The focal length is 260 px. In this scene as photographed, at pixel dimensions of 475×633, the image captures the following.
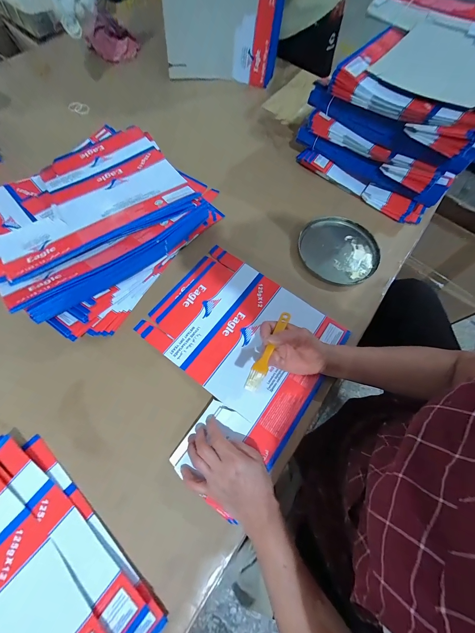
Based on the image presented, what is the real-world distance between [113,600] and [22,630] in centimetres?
10.4

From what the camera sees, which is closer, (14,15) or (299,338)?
(299,338)

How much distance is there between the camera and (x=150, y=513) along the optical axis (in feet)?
1.16

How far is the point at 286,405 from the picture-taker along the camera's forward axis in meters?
0.41

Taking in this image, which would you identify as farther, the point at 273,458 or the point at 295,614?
the point at 273,458

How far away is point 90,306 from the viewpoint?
41.5 centimetres

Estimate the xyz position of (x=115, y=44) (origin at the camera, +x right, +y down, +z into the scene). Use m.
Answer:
(-0.343, -0.768, 0.724)

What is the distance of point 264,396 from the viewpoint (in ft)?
1.36

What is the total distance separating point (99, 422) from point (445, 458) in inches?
16.73

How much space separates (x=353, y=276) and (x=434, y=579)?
448 millimetres

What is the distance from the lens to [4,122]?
65.5 centimetres

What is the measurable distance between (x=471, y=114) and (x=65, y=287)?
71.2 cm

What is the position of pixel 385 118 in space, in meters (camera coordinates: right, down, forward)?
(0.288, -0.384, 0.498)

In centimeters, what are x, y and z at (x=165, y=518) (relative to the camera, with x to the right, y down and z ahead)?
(-9.9, 28.0, 35.4)

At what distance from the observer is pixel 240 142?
65.4cm

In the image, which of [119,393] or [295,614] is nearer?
[295,614]

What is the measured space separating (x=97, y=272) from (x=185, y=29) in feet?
2.31

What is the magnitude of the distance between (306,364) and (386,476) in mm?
178

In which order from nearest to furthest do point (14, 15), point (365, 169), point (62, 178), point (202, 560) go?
point (202, 560)
point (62, 178)
point (365, 169)
point (14, 15)

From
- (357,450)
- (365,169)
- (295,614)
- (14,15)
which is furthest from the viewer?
(14,15)

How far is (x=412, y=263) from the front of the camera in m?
0.94

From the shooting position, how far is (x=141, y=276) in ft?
1.56

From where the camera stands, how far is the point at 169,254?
0.49 m
